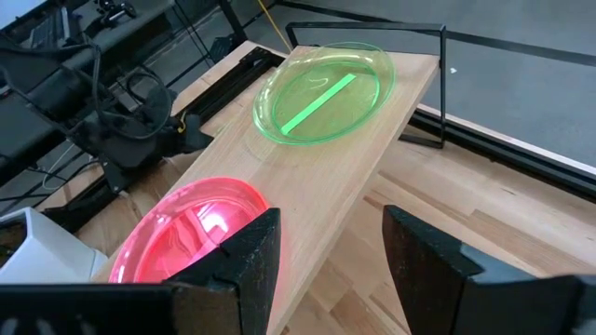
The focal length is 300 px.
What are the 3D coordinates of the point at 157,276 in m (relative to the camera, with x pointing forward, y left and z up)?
(0.266, 0.130, -0.096)

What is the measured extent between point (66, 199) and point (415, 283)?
0.799m

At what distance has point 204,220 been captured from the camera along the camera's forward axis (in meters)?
0.287

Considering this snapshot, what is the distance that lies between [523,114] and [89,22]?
1712 millimetres

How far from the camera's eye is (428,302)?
73 mm

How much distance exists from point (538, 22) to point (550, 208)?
1.932m

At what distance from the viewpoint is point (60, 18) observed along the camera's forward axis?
3.063ft

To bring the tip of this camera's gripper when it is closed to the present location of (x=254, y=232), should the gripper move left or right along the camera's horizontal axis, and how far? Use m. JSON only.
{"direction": "left", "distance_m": 0.024}

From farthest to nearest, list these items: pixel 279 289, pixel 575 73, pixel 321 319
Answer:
pixel 575 73
pixel 321 319
pixel 279 289

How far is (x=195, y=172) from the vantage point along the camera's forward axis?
33.3 centimetres

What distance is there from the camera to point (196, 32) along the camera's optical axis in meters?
3.275

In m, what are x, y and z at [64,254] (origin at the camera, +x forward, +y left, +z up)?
(0.433, 0.348, -0.125)

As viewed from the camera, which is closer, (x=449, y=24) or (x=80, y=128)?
(x=80, y=128)

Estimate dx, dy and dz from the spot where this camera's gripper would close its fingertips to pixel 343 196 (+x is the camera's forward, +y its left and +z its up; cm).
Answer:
(14.1, -2.2, -0.5)

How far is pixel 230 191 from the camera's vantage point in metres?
0.292

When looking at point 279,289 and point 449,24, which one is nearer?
point 279,289

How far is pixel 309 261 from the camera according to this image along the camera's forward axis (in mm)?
227

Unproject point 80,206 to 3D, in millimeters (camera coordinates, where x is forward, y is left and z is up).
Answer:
(583, 437, -74)

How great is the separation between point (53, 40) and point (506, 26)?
2.161 meters

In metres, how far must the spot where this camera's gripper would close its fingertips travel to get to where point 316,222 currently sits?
0.138

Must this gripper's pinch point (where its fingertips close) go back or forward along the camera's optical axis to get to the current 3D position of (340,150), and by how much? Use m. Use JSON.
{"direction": "forward", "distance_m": 0.172}

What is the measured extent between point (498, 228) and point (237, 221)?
283 mm

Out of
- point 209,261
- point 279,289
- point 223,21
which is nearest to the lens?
point 209,261

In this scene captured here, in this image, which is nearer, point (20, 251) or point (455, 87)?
point (20, 251)

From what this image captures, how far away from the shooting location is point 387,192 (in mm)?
407

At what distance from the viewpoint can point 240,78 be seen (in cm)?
68.3

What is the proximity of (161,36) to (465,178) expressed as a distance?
87.1 cm
